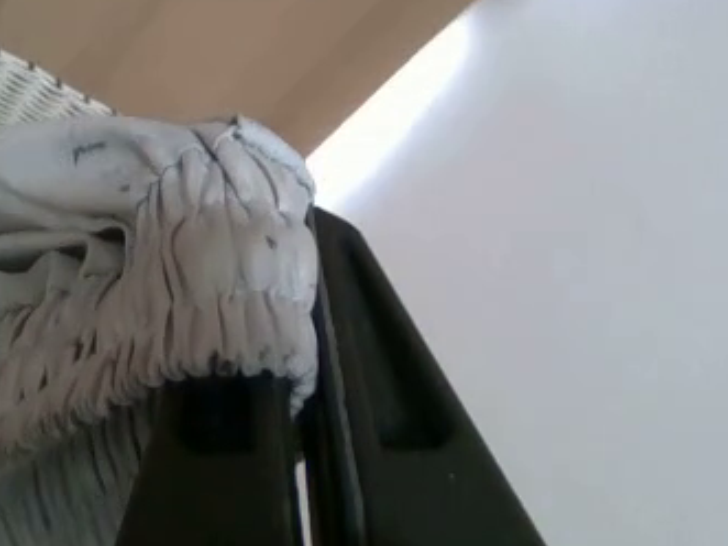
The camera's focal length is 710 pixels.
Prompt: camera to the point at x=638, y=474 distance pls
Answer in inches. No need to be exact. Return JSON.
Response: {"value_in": 30}

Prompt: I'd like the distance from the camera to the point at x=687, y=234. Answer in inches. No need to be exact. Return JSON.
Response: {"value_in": 30}

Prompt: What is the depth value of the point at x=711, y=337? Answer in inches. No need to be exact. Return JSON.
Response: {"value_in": 30}

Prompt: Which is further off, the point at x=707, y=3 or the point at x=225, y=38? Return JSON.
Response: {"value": "point at x=225, y=38"}

